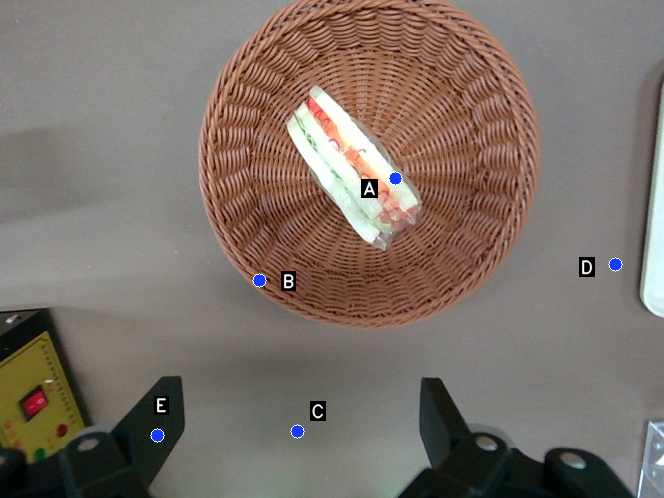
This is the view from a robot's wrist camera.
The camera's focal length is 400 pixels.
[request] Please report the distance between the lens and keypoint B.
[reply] 385 millimetres
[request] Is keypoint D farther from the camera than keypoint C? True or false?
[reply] false
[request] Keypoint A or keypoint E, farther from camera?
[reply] keypoint A
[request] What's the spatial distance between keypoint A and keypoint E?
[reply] 221 millimetres
